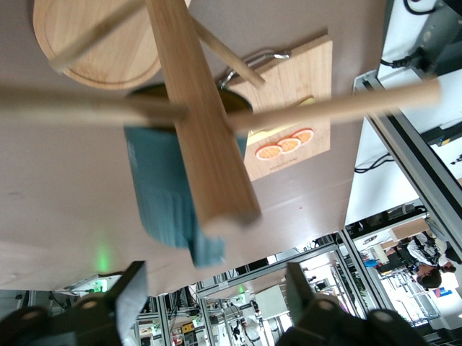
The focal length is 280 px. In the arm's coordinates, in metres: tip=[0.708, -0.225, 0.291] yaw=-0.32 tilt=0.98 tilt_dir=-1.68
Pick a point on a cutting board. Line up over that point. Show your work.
Cutting board: at (300, 78)
Going straight down, the gripper lands at: (204, 242)
Gap right in the image: about 0.211 m
Gap up in the image: about -0.130 m (as if seen from straight overhead; perspective puts the point's pixel above the landing spot)
Image right, in the arm's axes = (cos(yaw), sin(yaw)) = (cos(-0.32), sin(-0.32)) = (0.949, -0.315)
Image up, in the arm's axes = (-sin(yaw), cos(yaw)) = (0.315, 0.949)
Move = gap right * image right + gap up * image up = 0.211 * (0.949, -0.315) + (-0.130) * (0.315, 0.949) = (0.159, -0.190) m
Goal = tip + move = (0.708, -0.225) + (0.159, -0.190) = (0.867, -0.415) m
Length of the move = sqrt(0.159^2 + (-0.190)^2) = 0.248 m
Lined up before moving (within 0.02 m)? 0.248 >= 0.02, so no
